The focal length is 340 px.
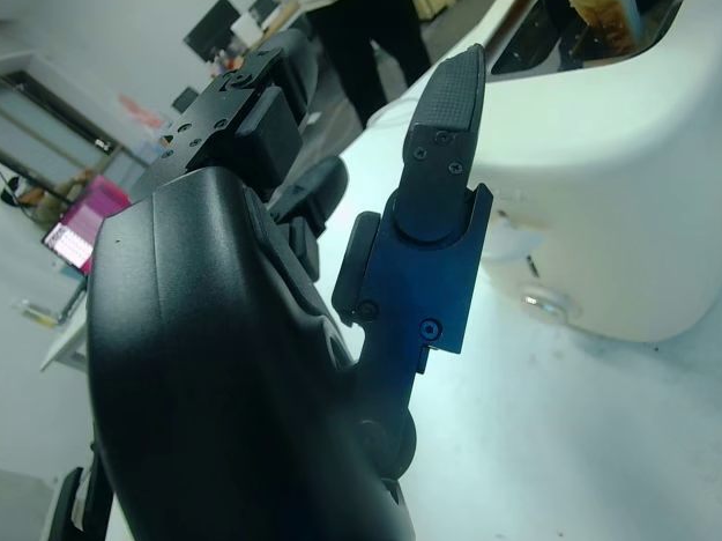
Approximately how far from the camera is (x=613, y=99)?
0.10 m

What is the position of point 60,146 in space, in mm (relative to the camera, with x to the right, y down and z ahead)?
(-1634, -675, 1790)

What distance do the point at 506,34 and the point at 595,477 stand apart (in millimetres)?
203

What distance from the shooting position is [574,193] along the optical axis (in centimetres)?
10.4

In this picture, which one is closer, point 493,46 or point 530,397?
point 493,46

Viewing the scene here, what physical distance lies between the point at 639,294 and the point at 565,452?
84 millimetres

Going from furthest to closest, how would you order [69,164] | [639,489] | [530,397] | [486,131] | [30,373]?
[69,164], [30,373], [530,397], [639,489], [486,131]

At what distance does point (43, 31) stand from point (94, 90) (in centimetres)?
38.1

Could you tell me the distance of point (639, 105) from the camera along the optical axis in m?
0.09

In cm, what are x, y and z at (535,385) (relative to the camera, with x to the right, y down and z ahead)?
(9.4, 6.2, 18.8)

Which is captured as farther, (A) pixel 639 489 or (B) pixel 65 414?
(B) pixel 65 414

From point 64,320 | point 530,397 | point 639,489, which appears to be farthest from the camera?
point 64,320

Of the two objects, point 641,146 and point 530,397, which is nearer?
point 641,146

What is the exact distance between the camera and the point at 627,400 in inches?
6.36

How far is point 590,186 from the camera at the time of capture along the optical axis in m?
0.10

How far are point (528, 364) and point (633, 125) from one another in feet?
0.46

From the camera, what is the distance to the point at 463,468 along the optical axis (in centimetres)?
19.1

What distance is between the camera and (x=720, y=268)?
136 millimetres

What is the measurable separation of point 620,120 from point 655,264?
58 millimetres

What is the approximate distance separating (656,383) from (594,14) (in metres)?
0.16

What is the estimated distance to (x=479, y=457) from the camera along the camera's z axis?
0.617ft

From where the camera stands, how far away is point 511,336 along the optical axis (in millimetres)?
209

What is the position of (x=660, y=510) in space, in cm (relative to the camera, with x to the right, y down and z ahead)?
(12.0, 9.6, 13.7)
